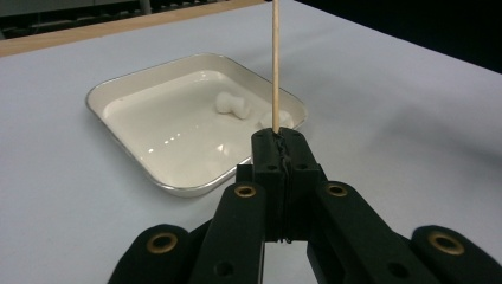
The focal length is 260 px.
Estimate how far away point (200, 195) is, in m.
0.176
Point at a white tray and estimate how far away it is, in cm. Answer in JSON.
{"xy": [187, 141], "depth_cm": 21.1}
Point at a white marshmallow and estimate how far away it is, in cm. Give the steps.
Location: (231, 103)
Edges: (217, 100), (249, 110)
Apparent size = √((249 − 217)² + (110 − 100)²) = 34 px
Actual size ≈ 3.1 cm
Depth = focal length × actual size / apparent size = 260 × 3.1 / 34 = 23.7 cm
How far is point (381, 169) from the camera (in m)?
0.215
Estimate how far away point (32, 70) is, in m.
0.261
